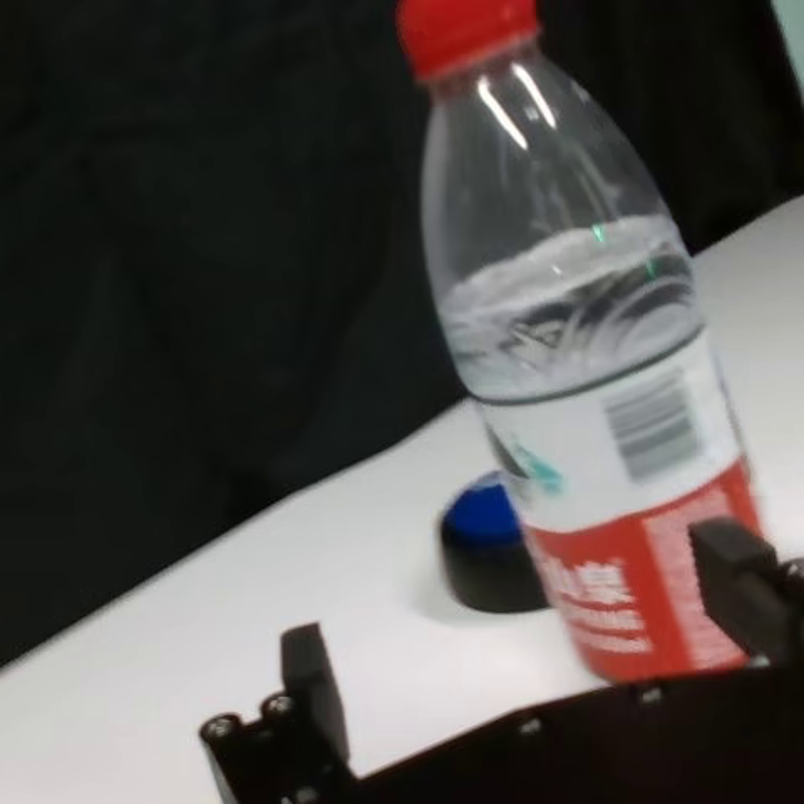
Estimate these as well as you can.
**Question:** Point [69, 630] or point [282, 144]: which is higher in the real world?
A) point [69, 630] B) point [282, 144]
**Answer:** B

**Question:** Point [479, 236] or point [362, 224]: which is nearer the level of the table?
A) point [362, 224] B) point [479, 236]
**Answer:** A

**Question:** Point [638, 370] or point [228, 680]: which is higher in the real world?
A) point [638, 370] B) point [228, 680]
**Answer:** A

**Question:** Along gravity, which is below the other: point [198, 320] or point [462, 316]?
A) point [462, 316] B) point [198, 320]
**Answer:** B

